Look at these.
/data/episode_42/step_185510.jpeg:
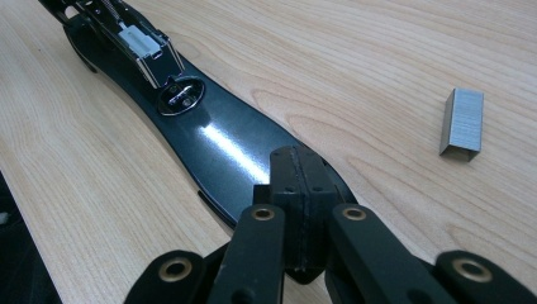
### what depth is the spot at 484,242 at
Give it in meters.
0.107

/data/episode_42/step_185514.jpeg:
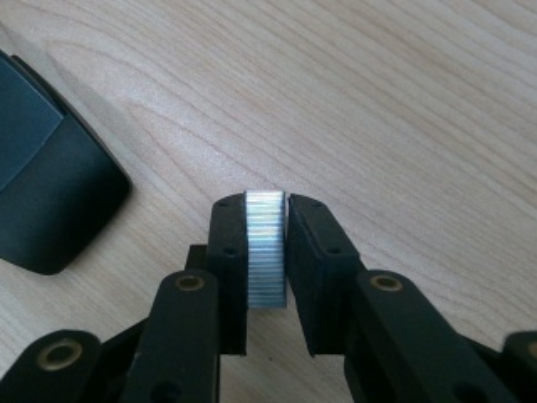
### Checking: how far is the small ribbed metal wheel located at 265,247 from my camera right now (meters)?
0.097

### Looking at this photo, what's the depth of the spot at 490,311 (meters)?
0.120

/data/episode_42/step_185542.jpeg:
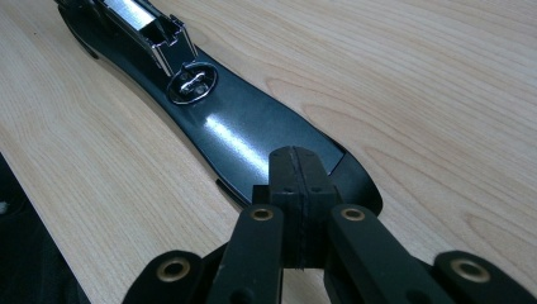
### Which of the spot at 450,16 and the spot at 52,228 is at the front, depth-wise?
spot at 52,228

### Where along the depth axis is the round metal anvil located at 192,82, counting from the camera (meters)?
0.141

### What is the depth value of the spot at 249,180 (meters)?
0.112

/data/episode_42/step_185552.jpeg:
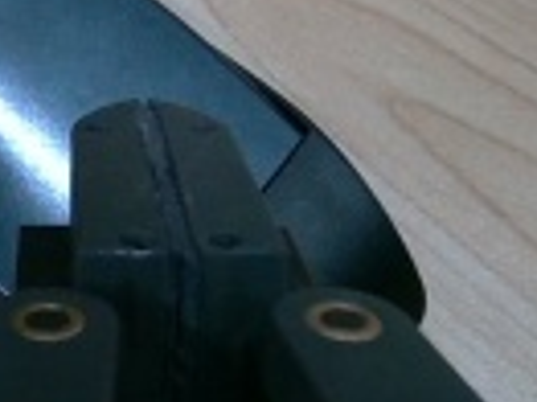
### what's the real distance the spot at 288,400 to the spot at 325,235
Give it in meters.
0.033

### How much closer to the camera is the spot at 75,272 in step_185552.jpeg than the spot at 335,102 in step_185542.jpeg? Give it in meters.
0.073

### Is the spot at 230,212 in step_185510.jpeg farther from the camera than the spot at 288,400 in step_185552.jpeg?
yes

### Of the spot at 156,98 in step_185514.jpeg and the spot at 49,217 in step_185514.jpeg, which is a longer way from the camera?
spot at 156,98 in step_185514.jpeg

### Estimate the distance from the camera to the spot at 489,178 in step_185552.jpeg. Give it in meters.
0.139

